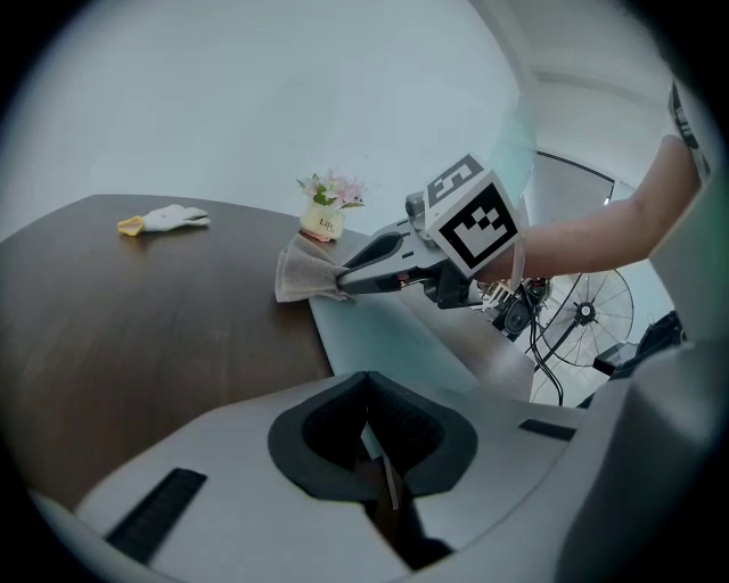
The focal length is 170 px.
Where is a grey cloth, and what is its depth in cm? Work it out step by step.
Location: (308, 272)
Endpoints: (277, 269), (342, 266)
Apparent size = √((342 − 277)² + (269 − 266)²) = 65 px
Actual size ≈ 7.6 cm
Distance from the camera = focal length × actual size ÷ apparent size = 170 × 7.6 ÷ 65 = 19.9 cm
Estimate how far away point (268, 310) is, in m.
0.17
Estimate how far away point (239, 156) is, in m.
0.40
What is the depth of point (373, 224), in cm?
80.4
